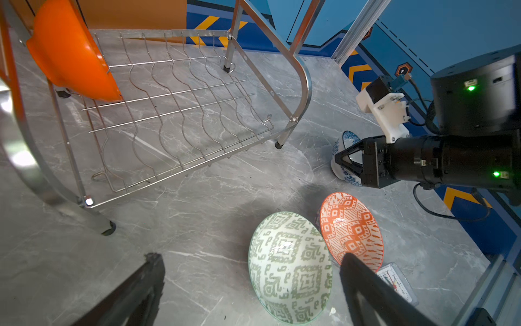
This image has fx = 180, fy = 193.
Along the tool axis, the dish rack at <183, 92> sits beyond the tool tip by 13.4 in.
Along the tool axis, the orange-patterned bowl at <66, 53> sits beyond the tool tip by 6.2 in.
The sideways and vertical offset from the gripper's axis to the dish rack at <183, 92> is 5.6 in to the left and 1.4 in up.
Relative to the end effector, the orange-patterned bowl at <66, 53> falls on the left.
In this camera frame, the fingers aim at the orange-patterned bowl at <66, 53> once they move up.
